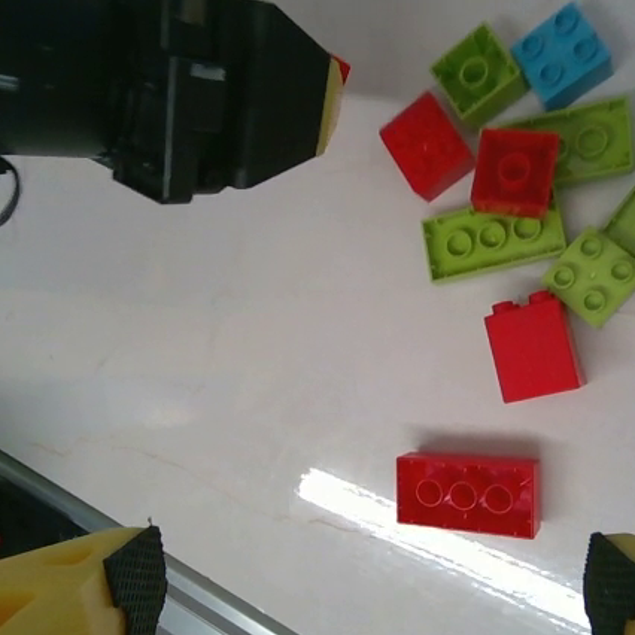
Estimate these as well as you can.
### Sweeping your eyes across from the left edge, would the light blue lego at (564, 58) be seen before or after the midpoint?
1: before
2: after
2

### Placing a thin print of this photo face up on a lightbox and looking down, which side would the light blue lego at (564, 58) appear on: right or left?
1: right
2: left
1

